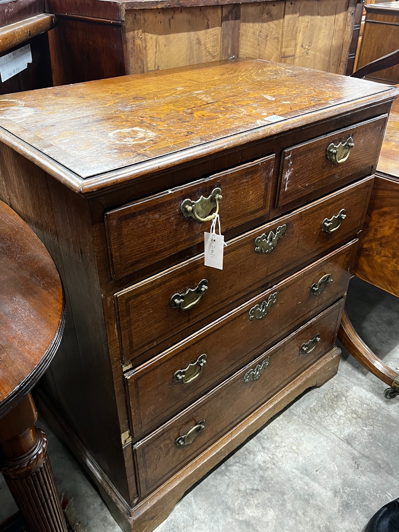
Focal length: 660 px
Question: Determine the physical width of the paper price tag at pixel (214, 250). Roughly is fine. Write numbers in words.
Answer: Four centimetres

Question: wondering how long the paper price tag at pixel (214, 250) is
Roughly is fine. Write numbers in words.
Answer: Seven centimetres

